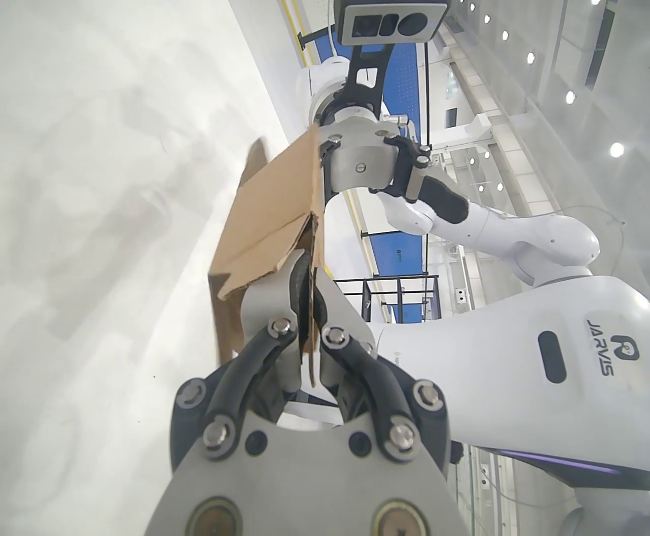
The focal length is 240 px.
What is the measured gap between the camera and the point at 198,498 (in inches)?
1.92

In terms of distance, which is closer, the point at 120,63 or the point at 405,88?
the point at 120,63

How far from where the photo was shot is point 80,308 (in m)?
0.20

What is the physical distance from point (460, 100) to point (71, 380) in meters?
6.54

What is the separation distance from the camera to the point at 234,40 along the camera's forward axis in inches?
16.34

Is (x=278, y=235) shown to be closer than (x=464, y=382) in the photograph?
Yes

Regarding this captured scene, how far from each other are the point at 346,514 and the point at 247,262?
85mm

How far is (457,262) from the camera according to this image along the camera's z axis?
5027mm

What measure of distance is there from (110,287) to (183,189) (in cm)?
15.2

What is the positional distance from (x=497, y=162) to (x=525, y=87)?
1282mm

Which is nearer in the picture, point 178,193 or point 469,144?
point 178,193

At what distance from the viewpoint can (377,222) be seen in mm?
3901

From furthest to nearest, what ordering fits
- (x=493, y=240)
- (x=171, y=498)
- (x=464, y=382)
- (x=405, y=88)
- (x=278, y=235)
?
(x=405, y=88) → (x=493, y=240) → (x=464, y=382) → (x=278, y=235) → (x=171, y=498)

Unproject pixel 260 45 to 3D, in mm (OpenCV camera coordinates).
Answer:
(-363, -1649, 1677)

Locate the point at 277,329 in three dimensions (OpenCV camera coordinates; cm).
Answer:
(-1.2, 2.0, 8.5)

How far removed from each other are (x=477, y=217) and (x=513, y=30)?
20.055 ft

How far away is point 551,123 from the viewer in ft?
11.74

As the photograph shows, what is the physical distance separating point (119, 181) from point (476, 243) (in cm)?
59.0

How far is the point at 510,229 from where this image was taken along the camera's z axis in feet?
1.48

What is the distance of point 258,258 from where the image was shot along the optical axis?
0.10 meters

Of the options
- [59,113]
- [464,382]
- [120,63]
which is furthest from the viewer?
[464,382]

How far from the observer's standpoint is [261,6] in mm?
1724

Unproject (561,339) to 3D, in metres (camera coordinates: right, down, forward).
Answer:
(0.336, 0.090, 0.301)
